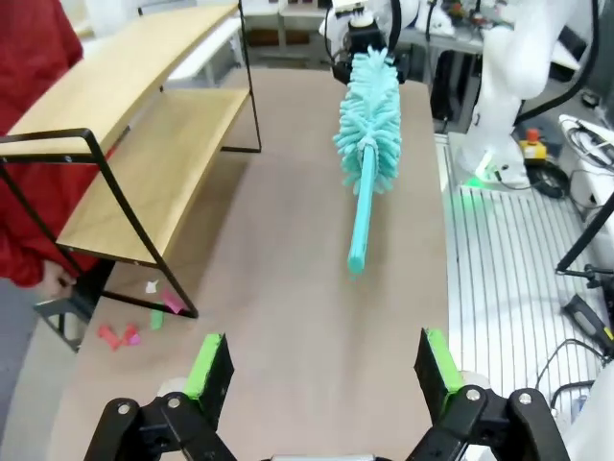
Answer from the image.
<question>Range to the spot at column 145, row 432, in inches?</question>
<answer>3.3 inches</answer>
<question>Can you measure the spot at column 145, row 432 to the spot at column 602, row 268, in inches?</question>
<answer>40.9 inches</answer>
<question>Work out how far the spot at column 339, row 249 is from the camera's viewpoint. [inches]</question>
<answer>23.7 inches</answer>
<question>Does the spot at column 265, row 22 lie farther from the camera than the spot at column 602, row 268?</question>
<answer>Yep</answer>
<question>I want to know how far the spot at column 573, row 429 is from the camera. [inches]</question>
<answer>11.4 inches</answer>
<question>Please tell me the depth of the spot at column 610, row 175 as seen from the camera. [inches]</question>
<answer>30.3 inches</answer>
